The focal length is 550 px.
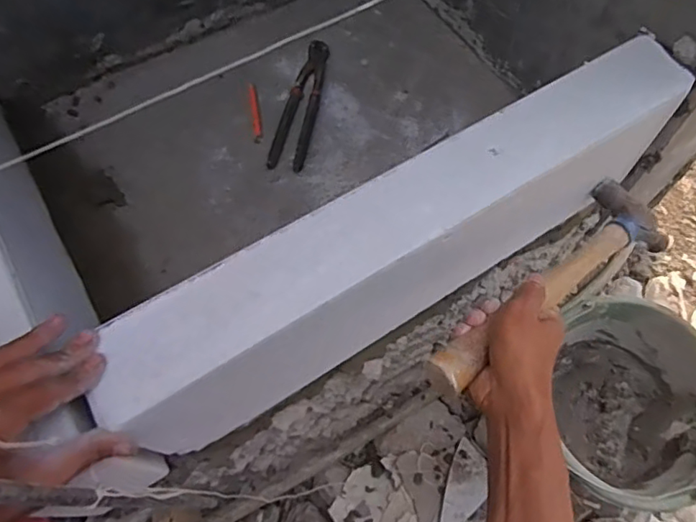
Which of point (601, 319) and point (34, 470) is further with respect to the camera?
point (601, 319)

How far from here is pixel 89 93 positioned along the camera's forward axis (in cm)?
80.4

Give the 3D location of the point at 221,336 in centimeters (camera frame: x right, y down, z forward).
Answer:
(-9.3, 5.6, 42.6)

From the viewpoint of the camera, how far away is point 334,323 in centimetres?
48.8

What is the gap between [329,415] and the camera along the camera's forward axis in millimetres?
759

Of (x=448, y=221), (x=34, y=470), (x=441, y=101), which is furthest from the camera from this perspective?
(x=441, y=101)

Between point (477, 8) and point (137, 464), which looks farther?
point (477, 8)

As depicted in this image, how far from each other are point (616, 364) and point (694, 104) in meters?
0.376

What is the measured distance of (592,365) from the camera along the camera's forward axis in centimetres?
76.0

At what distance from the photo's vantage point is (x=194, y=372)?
41.5 centimetres

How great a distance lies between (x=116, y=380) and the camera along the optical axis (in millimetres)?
415

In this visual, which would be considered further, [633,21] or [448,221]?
[633,21]

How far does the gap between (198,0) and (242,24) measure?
0.285ft

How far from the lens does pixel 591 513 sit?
73.4 cm

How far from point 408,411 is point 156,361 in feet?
1.531

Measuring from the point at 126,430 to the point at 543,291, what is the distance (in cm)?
35.7

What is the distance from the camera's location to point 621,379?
28.79 inches

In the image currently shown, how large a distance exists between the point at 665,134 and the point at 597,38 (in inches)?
5.34

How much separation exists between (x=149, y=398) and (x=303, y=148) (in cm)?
42.8

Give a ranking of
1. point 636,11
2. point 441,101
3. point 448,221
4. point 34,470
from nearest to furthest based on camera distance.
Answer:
1. point 34,470
2. point 448,221
3. point 636,11
4. point 441,101

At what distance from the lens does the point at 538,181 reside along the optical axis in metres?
0.474

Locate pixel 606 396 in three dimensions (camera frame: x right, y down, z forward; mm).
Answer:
(348, 182, 723)

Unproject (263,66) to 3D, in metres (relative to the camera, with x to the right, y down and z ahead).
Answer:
(-0.119, -0.279, 0.796)
